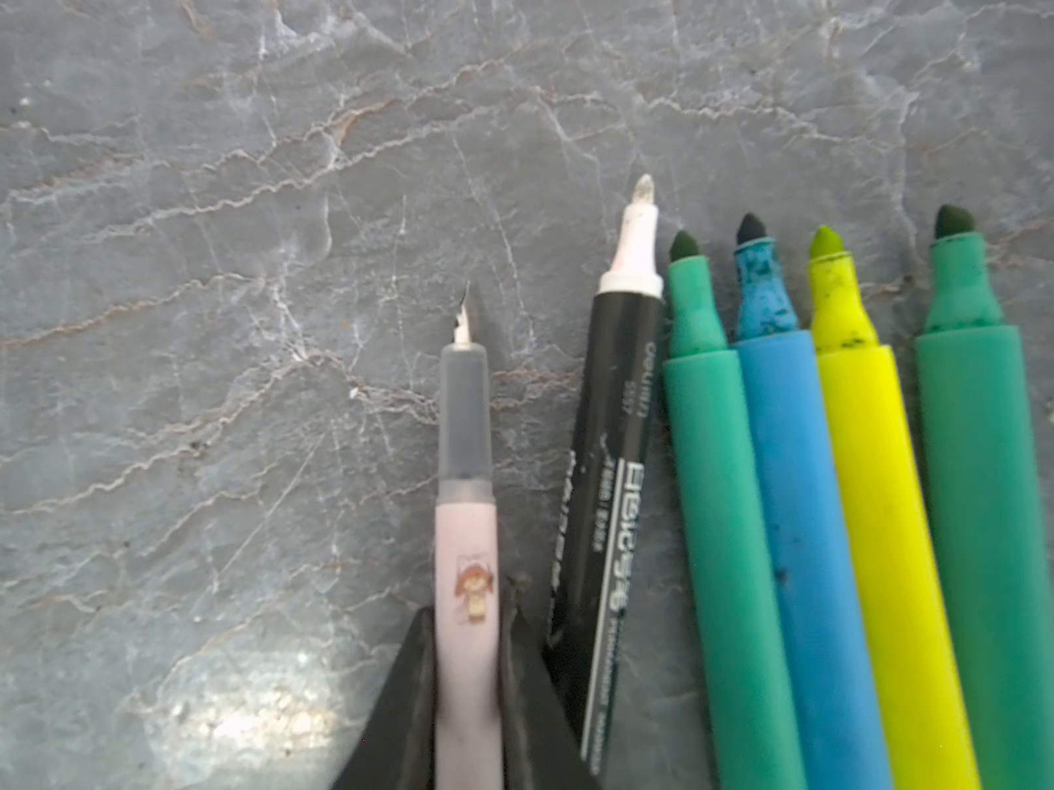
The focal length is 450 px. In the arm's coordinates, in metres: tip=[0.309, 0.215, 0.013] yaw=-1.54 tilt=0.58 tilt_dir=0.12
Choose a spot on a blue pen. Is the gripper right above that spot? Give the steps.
Blue pen: pixel (817, 596)
Spot straight below the gripper: (462, 626)
Gap right in the image ≈ 0.067 m
Gap up in the image ≈ 0.011 m
Image right, in the arm's axes = (cos(yaw), sin(yaw)) = (cos(-1.54), sin(-1.54)) = (0.031, -1.000)
Image up, in the arm's axes = (-sin(yaw), cos(yaw)) = (1.000, 0.031)
Move = gap right · image right + gap up · image up = 0.067 · (0.031, -1.000) + 0.011 · (1.000, 0.031) = (0.013, -0.067) m
Target = tip + move = (0.309, 0.215) + (0.013, -0.067) = (0.322, 0.148) m
Length of the move = √(0.013² + (-0.067)²) = 0.068 m
Lined up (within 0.02 m)? 0.068 ≥ 0.02, so no
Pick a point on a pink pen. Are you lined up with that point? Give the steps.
Pink pen: pixel (466, 544)
Spot straight below the gripper: (462, 626)
Gap right in the image ≈ 0.002 m
Gap up in the image ≈ 0.021 m
Image right, in the arm's axes = (cos(yaw), sin(yaw)) = (cos(-1.54), sin(-1.54)) = (0.031, -1.000)
Image up, in the arm's axes = (-sin(yaw), cos(yaw)) = (1.000, 0.031)
Move = gap right · image right + gap up · image up = 0.002 · (0.031, -1.000) + 0.021 · (1.000, 0.031) = (0.021, -0.001) m
Target = tip + move = (0.309, 0.215) + (0.021, -0.001) = (0.330, 0.214) m
Length of the move = √(0.021² + (-0.001)²) = 0.021 m
Lined up (within 0.02 m)? 0.021 ≥ 0.02, so no
